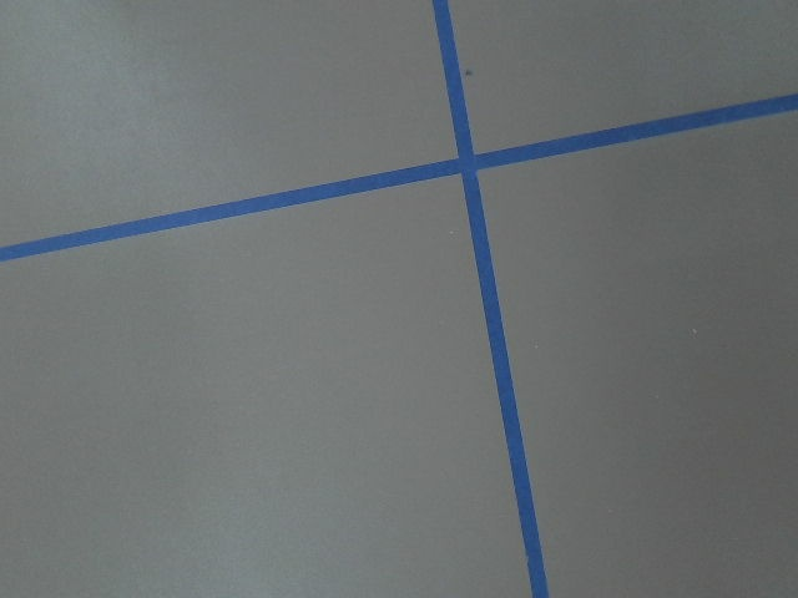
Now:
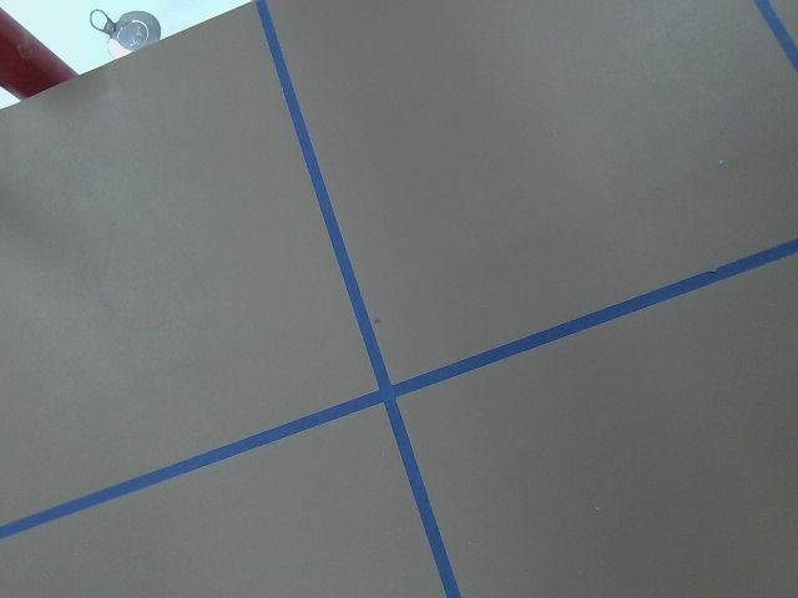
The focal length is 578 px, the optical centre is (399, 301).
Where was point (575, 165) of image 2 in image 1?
out of view
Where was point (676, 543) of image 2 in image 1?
[775, 382]
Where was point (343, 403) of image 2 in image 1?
[411, 167]
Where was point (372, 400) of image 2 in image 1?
[447, 169]
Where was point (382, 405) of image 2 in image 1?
[459, 177]
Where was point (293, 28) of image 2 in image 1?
out of view
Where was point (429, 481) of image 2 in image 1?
[501, 272]
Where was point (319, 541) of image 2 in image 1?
[361, 320]
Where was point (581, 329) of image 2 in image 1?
[723, 121]
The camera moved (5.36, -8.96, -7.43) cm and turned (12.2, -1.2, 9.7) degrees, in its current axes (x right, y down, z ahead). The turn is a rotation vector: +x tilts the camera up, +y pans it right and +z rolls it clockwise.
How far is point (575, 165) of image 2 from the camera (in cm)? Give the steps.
Same point in image 1: out of view, so can't triangulate
Depth by eye ~ 48.0 cm
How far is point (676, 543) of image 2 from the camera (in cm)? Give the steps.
Same point in image 1: (775, 382)
Lens distortion: small
Without the rotation = (775, 382) rotated by (-12.2, 1.2, -9.7) degrees = (829, 444)
Disparity in x = 829 - 676 = 153 px
Pixels from centre = 829 - 399 = 430 px
Depth = (focal length * move right - pixels from centre * move ahead) / disparity = (578 * 5.36 - 430 * (-7.43)) / 153 = (3098.08 - (-3194.9)) / 153 = 6292.98 / 153 = 41.1 cm
